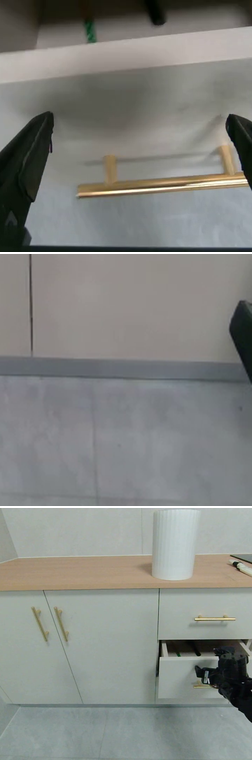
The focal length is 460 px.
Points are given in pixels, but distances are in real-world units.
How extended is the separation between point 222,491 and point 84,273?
462 mm

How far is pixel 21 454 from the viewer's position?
0.89 m

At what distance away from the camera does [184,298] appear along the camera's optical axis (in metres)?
0.83

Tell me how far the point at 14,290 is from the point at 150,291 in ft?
0.77

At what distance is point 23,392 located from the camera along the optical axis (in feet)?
3.25

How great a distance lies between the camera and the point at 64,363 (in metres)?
1.00

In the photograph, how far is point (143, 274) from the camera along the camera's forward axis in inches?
30.84

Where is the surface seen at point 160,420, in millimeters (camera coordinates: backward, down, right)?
(-986, 81, 64)

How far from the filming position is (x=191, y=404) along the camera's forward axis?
102.0 cm

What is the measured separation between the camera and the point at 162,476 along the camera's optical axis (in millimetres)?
896

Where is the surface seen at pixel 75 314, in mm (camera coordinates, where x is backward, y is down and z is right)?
(-834, -120, -93)

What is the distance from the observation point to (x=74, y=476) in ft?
2.86

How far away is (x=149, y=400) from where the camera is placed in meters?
1.02

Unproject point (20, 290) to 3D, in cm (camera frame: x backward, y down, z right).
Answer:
(-77.7, -15.6, -18.4)
